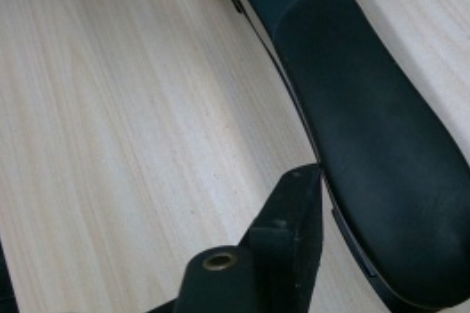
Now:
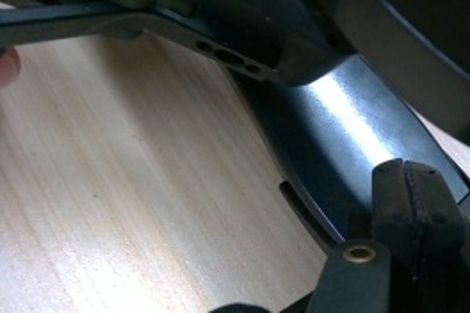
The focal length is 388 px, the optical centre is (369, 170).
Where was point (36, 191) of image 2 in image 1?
[164, 205]
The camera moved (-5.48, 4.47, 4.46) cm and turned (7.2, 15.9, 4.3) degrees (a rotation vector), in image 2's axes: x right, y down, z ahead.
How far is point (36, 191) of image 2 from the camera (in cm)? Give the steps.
Match in image 1: (164, 205)
Lens distortion: small
With the camera's turn undone = (164, 205) rotated by (-7.2, -15.9, -4.3) degrees = (-4, 293)
Disparity in y = 293 - 191 = 102 px
Pixels from centre = 293 - 170 = 123 px
Depth = (focal length × move down - pixels from centre × move ahead) / disparity = (388 × 4.47 - 123 × 4.46) / 102 = (1734.36 - 548.58) / 102 = 1185.78 / 102 = 11.6 cm
